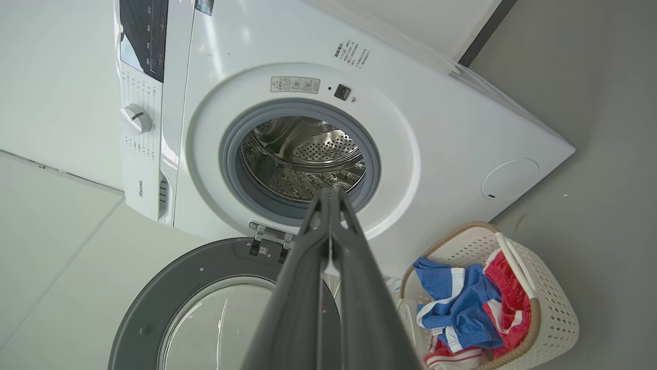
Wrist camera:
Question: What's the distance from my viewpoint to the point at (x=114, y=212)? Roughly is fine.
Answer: 1037 mm

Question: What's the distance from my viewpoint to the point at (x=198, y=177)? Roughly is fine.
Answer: 562 mm

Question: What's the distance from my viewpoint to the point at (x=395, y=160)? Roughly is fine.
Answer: 512 mm

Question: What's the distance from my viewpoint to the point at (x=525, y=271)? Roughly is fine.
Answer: 375 mm

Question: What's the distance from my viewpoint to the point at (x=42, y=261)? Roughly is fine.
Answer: 807 mm

